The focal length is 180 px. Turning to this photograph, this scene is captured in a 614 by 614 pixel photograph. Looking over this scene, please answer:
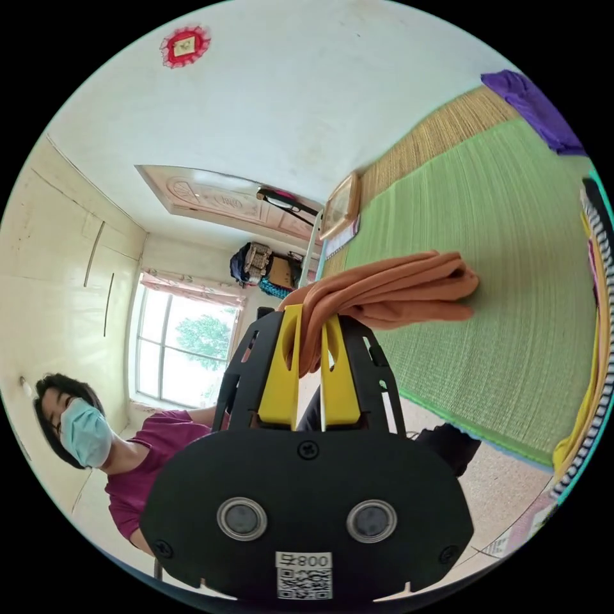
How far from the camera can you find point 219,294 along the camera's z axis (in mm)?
2833

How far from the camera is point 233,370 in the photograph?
2.92 inches

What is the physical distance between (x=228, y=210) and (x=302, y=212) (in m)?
0.987

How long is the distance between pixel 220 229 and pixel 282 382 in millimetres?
2532

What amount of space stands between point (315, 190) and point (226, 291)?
7.630 feet

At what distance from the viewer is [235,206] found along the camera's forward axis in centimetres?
156.3

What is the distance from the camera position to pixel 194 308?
2942 mm

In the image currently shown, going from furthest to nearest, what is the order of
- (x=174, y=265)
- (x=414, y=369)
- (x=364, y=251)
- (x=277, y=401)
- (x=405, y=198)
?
(x=174, y=265)
(x=364, y=251)
(x=405, y=198)
(x=414, y=369)
(x=277, y=401)

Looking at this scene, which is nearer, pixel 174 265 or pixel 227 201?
pixel 227 201

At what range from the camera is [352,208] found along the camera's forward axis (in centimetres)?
78.0

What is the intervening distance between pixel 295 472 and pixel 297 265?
2.571 metres

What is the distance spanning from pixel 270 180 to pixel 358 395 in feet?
4.686

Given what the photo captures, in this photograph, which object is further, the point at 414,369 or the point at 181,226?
the point at 181,226

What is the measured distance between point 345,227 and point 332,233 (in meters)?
0.116

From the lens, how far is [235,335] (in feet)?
9.947

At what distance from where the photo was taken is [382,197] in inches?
24.67

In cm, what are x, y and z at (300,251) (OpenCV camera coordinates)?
(-14.2, -81.4, 233.5)

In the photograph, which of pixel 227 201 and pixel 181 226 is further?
pixel 181 226

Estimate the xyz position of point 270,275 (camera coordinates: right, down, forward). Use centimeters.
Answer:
(-57.1, -50.7, 244.8)

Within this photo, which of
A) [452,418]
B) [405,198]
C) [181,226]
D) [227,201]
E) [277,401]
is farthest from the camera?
[181,226]

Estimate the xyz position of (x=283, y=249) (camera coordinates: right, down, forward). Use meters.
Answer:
(-0.390, -0.861, 2.349)

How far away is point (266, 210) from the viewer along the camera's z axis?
1.550 metres

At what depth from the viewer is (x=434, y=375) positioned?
1.028 ft
